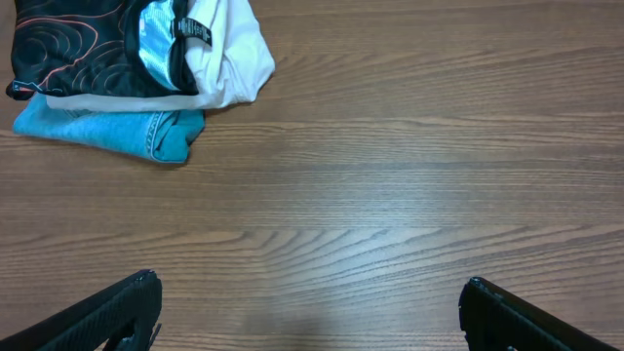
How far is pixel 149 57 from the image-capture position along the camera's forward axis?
396 millimetres

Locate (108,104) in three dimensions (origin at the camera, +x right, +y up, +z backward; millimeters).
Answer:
(-269, 94, -413)

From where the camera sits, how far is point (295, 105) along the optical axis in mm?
473

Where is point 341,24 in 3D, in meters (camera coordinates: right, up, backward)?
(0.048, 0.254, -0.530)

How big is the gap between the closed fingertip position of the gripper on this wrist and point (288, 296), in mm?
304

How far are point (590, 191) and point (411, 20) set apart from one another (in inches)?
14.32

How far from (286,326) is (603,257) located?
39.2cm

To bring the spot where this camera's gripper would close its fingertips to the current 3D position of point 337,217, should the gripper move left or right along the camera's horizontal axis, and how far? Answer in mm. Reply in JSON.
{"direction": "right", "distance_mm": 33}

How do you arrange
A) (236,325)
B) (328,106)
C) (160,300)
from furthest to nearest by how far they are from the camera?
(328,106) → (236,325) → (160,300)

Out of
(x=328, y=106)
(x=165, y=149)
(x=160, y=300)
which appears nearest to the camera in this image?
(x=160, y=300)

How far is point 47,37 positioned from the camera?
0.385 m

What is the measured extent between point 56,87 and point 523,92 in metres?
0.635

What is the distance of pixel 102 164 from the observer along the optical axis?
447mm

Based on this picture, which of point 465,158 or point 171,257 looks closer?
point 171,257

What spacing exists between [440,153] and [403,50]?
0.613 ft

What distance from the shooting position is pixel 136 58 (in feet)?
1.303

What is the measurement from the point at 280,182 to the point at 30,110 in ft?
1.218

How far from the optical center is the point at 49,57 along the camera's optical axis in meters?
0.383

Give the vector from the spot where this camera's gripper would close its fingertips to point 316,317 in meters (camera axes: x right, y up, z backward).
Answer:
(0.005, -0.130, -0.273)

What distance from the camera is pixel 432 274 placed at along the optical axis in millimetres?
381

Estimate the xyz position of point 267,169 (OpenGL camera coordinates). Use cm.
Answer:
(-6.3, 1.0, -43.7)

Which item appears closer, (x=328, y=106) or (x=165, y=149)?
(x=165, y=149)

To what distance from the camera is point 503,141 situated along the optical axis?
1.451 feet

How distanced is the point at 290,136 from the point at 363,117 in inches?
4.34

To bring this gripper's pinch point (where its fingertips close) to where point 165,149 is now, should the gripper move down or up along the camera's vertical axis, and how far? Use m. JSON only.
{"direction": "up", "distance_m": 0.069}

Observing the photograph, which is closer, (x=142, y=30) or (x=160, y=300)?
(x=160, y=300)

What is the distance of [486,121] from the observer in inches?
17.93
